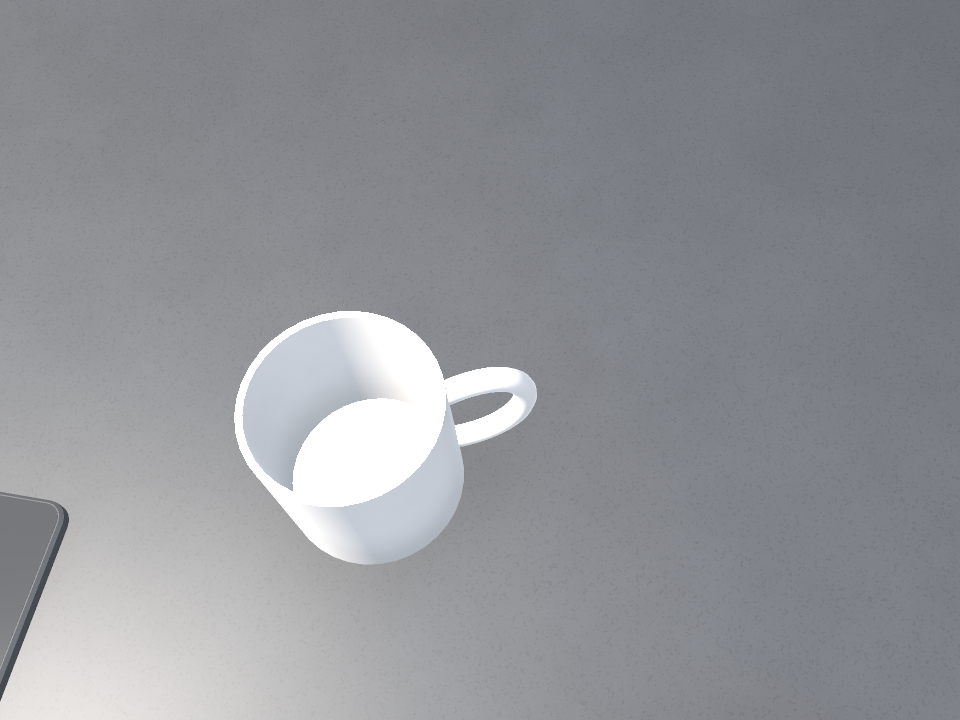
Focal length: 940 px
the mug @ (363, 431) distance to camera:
43.6cm.
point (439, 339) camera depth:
45.9cm.
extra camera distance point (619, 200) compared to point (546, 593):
8.7cm.
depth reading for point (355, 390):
43.2cm.
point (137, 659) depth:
40.1cm.
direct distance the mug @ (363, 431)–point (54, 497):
14.6cm.
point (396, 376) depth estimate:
41.6cm.
